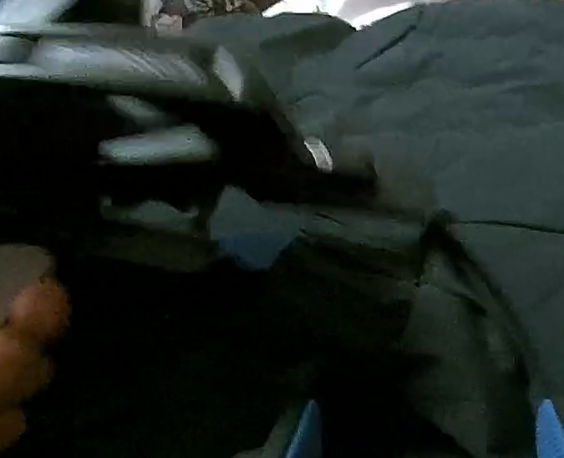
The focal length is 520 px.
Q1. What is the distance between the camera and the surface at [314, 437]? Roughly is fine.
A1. Around 106 mm.

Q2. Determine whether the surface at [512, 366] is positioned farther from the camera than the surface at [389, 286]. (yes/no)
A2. No

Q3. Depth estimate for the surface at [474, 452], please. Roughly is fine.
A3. Somewhere near 116 mm.

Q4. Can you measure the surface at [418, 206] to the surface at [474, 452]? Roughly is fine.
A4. Around 89 mm, point to point.

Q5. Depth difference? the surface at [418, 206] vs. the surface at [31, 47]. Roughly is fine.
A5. My estimate is 57 mm.

